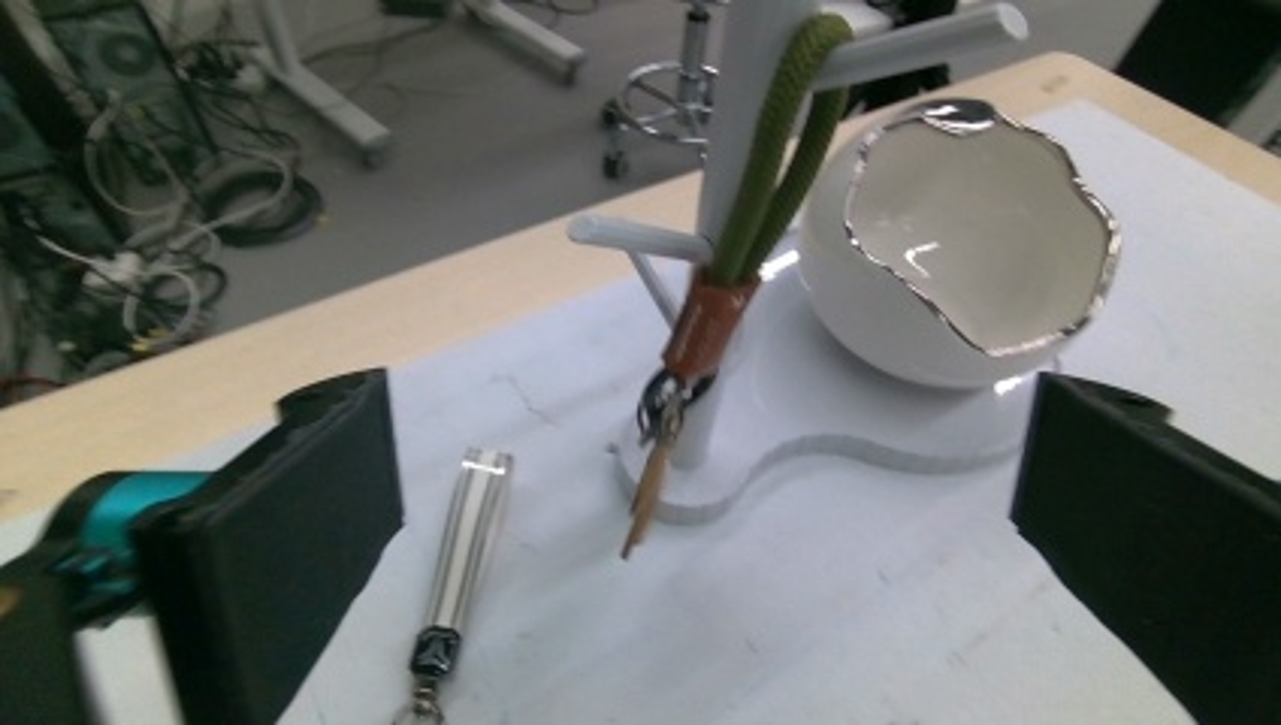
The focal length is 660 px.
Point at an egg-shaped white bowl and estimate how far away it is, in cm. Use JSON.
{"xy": [962, 237], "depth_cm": 33.2}
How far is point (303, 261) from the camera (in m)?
1.263
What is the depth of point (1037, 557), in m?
0.282
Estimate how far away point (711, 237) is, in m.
0.183
